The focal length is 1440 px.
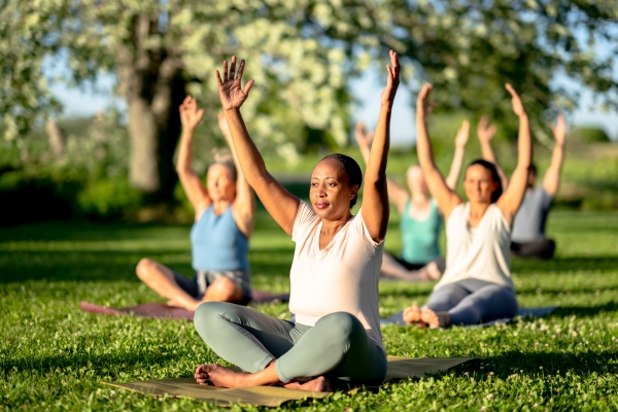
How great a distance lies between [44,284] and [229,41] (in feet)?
50.3

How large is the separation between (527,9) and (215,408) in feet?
80.3

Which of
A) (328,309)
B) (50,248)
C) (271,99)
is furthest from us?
(271,99)

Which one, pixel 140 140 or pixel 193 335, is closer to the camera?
pixel 193 335

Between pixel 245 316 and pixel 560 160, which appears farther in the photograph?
pixel 560 160

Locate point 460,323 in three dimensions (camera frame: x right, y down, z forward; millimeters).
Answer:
(1270, 986, 12041)

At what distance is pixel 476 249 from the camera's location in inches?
504

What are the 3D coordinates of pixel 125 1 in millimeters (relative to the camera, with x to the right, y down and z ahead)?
(-3375, -3753, 26441)

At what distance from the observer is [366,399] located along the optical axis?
24.6 ft

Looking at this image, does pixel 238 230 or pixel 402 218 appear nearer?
pixel 238 230

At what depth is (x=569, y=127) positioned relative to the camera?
3423 cm

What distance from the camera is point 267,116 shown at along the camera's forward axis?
3307 centimetres

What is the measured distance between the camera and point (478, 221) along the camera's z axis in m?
12.8

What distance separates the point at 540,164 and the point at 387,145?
213ft

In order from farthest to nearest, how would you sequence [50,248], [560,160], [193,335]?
[50,248] > [560,160] > [193,335]

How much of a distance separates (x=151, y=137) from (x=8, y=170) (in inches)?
199

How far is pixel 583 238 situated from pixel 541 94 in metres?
3.46

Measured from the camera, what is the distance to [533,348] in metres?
10.6

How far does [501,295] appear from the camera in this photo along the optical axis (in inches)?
494

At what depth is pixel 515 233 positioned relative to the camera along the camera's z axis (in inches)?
993

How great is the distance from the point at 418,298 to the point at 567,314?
8.98 ft

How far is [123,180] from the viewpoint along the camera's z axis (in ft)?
132

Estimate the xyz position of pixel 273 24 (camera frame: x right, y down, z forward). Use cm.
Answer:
(-74, -377, 2988)
